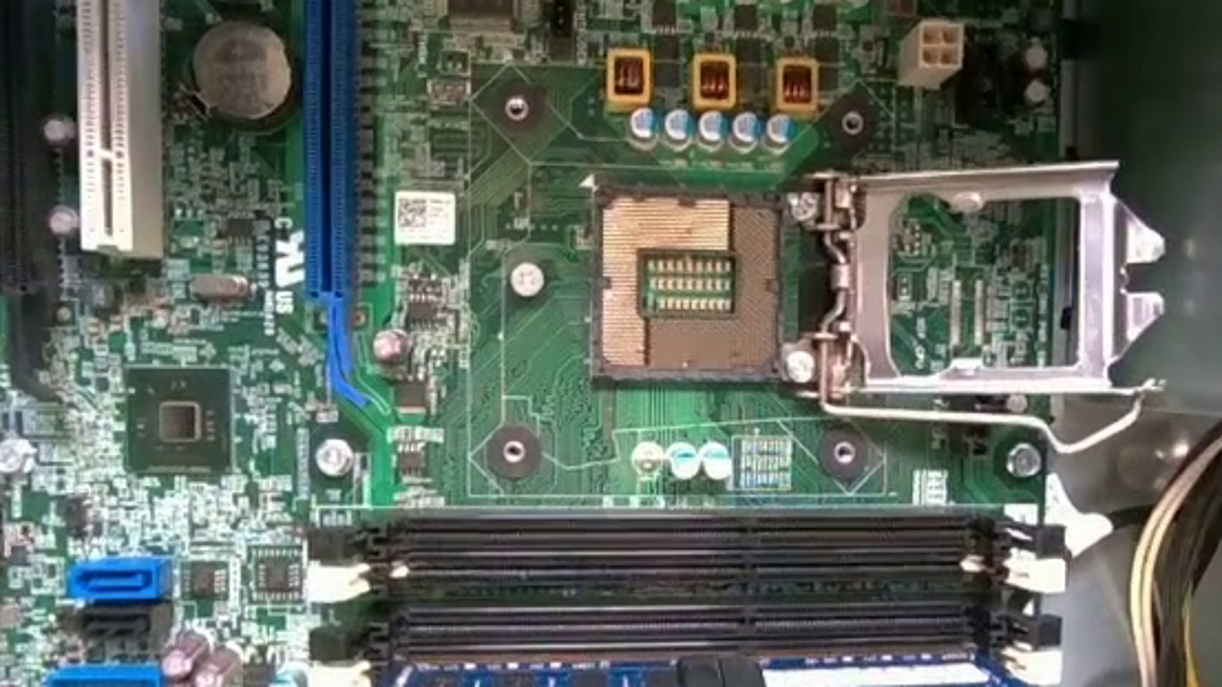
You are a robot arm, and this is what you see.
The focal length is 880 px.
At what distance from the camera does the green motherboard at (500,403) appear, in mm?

I'd say 194 mm.

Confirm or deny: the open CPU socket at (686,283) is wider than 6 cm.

no

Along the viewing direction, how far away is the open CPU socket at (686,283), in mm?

About 195 mm.

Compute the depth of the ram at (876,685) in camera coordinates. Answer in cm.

17.6 cm, roughly.

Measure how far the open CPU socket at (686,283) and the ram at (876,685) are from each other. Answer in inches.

roughly 3.7 in

